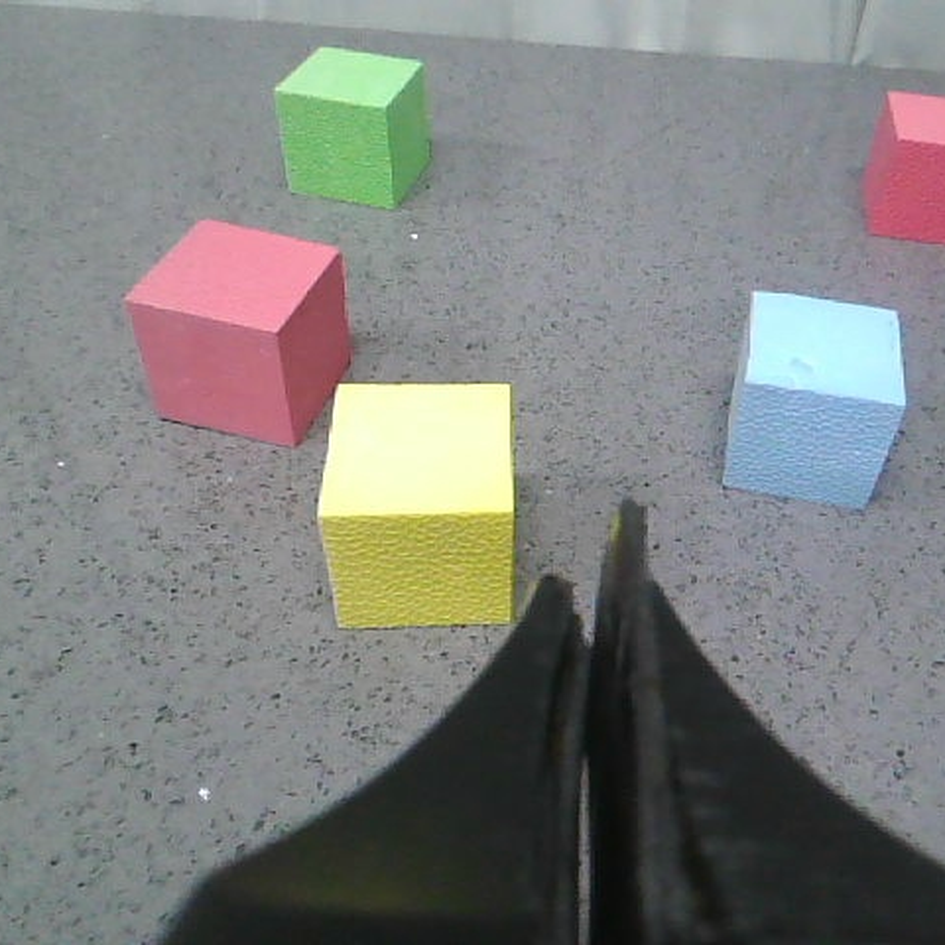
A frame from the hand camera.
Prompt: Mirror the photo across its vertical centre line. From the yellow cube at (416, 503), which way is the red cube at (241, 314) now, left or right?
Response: Right.

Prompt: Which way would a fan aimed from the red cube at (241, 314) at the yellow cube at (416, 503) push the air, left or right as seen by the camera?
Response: Right.

